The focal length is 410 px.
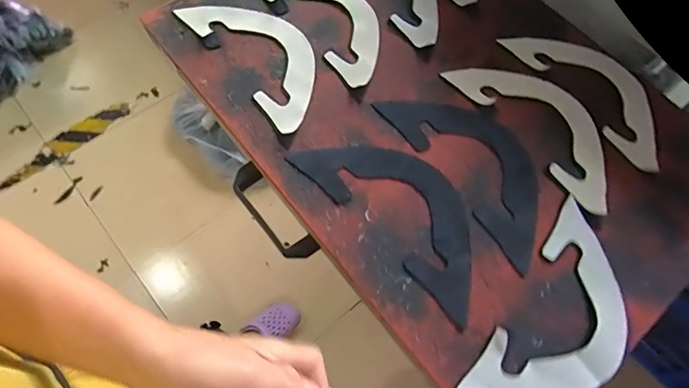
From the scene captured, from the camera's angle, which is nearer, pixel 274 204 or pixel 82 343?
pixel 82 343

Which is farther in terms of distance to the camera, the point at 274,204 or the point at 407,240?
the point at 274,204

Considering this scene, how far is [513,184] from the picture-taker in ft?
1.639

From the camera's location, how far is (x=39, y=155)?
1353 mm

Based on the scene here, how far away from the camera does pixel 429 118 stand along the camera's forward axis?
0.532 m

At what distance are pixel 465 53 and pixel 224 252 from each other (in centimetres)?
95.7

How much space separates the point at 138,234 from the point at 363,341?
0.765 metres

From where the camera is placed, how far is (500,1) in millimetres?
616

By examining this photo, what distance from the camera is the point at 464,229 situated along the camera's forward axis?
0.470 meters

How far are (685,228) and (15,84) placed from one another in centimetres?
180.6

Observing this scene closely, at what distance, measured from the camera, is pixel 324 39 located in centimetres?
57.4

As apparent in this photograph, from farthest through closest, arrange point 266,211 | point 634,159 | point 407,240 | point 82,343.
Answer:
point 266,211
point 634,159
point 407,240
point 82,343

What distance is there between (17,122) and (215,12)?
3.950 ft

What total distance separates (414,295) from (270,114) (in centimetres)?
27.5

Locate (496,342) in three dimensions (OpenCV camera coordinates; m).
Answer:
(0.155, 0.151, 0.421)

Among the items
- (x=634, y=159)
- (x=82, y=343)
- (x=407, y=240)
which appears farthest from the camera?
(x=634, y=159)

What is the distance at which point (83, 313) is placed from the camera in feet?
0.794

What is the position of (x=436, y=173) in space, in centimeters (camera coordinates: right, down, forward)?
(11.2, -2.5, 50.3)

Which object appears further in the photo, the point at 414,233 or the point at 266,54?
the point at 266,54

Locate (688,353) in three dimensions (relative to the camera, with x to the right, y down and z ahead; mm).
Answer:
(834, 386, 1003)

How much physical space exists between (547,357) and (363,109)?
34.9 centimetres

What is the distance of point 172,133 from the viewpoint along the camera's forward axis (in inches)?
53.20

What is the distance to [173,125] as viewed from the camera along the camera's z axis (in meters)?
1.356
